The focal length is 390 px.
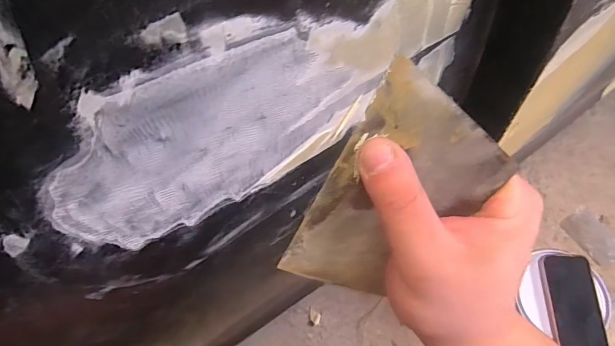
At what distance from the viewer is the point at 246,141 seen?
134 mm

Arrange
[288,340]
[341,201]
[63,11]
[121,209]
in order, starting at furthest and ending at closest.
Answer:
[288,340] > [341,201] > [121,209] > [63,11]

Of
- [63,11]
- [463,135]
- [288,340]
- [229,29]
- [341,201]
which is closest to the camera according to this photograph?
[63,11]

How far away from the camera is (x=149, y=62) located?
9.6 centimetres

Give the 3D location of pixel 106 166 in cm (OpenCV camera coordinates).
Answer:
(-5.4, -0.2, 11.0)

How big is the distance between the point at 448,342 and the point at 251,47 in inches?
6.45

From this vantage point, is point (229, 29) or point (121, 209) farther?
point (121, 209)

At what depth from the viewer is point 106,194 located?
11.8 cm

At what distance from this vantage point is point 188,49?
0.325ft

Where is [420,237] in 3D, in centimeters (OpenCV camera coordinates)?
(4.7, 2.7, 16.3)

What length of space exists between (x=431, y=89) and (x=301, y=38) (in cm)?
6.2

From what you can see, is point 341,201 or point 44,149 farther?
point 341,201

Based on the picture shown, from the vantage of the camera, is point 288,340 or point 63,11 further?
point 288,340

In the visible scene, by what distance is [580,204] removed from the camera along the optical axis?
0.858m

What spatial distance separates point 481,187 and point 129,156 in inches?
5.78

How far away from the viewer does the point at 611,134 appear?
938 millimetres

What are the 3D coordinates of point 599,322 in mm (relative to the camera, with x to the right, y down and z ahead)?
(447, 229, 583)

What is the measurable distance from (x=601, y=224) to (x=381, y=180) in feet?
2.923

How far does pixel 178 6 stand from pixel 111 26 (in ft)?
0.049

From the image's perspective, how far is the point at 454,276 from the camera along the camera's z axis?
0.548ft

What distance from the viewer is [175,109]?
0.109 meters

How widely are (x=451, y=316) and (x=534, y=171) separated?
88.1 centimetres

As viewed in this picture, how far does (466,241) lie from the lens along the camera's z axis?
0.172 meters
